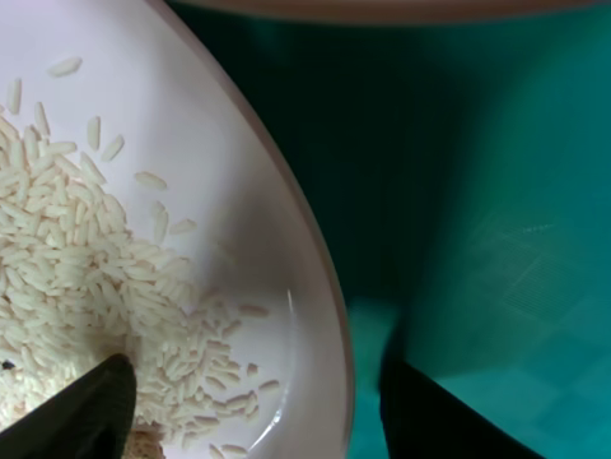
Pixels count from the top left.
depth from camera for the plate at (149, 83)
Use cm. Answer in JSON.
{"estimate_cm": 7.5}
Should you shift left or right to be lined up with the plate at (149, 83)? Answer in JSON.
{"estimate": "left"}
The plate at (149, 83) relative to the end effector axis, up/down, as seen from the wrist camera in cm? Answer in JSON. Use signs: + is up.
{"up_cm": 6.3}
